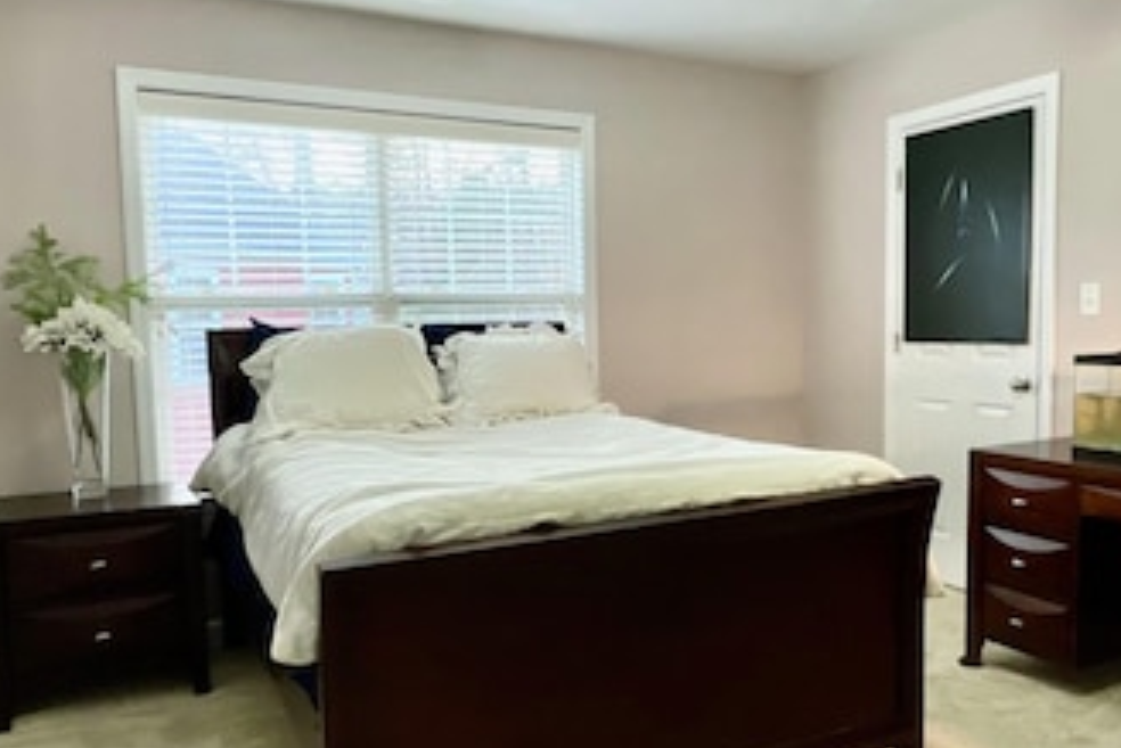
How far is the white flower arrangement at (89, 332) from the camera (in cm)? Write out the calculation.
Endpoints: (19, 339), (132, 325)
True span ≈ 36.7 cm
Apparent span = √((132 - 19)² + (339 - 325)²) = 114 px
Focal length ≈ 920 px
Distance = focal length × true span / apparent span = 920 × 36.7 / 114 = 296.2 cm
